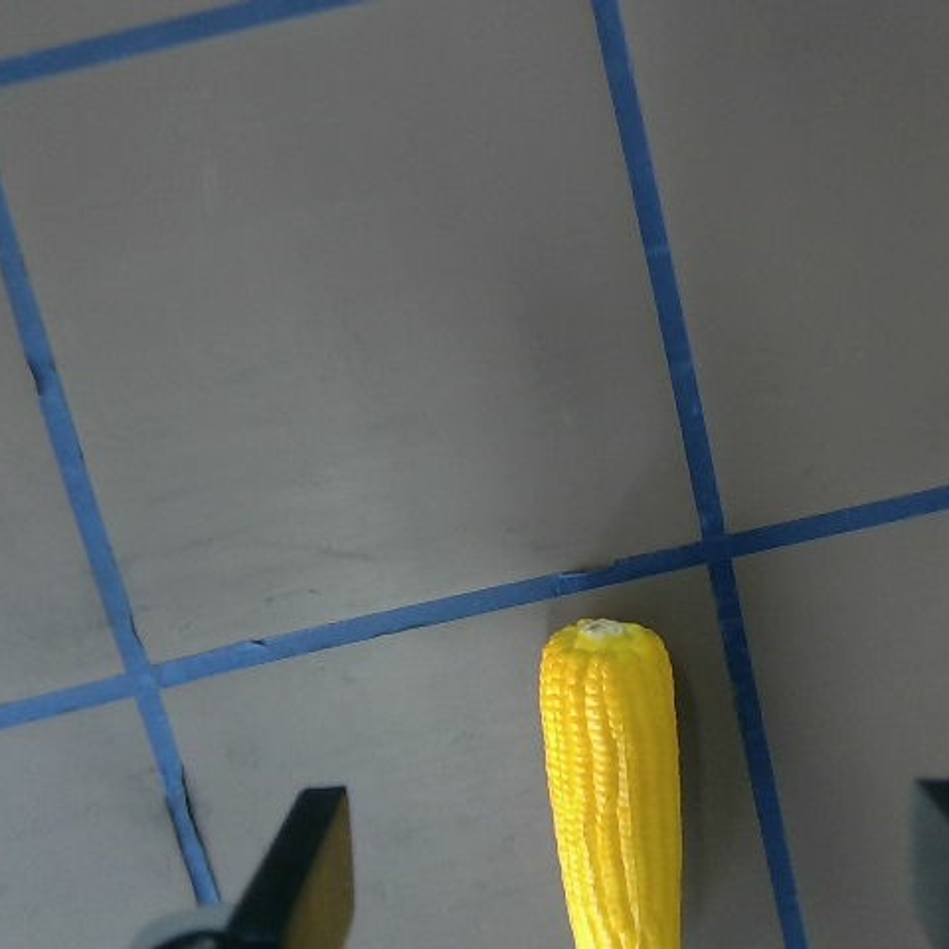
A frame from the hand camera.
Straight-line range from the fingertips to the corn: 17.7 centimeters.
